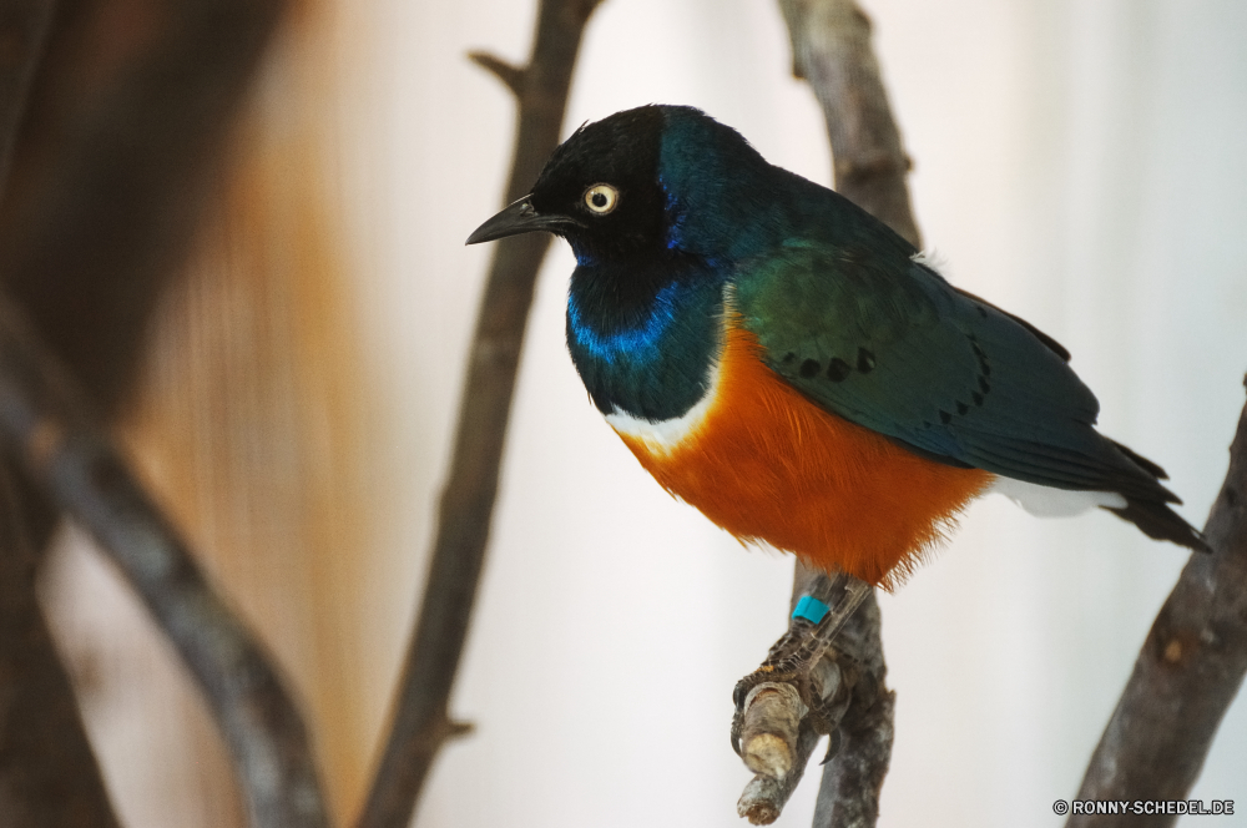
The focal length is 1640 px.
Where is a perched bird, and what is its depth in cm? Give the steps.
Pixel: (807, 356)
Edges: (533, 191), (1206, 545)
Size in pixels = √((1206 - 533)² + (545 - 191)²) = 760 px
True size ≈ 17.0 cm
Distance from the camera = focal length × true size / size in pixels = 1640 × 17.0 / 760 = 36.7 cm
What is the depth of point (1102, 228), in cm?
47.7
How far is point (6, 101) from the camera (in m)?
0.433
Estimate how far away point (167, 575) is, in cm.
44.9
